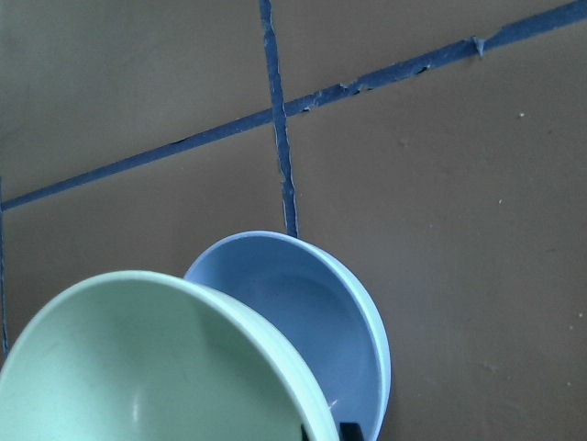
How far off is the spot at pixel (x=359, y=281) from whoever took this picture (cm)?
The spot at pixel (x=359, y=281) sits about 25.2 centimetres away.
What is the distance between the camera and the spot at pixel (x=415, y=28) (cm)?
Its depth is about 24.1 centimetres.
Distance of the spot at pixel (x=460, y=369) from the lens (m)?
Approximately 0.225 metres.
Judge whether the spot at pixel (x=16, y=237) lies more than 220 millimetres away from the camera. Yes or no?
Yes.
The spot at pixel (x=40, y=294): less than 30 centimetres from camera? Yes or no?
No.
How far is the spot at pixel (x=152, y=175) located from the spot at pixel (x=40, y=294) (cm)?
Around 20.6 centimetres.
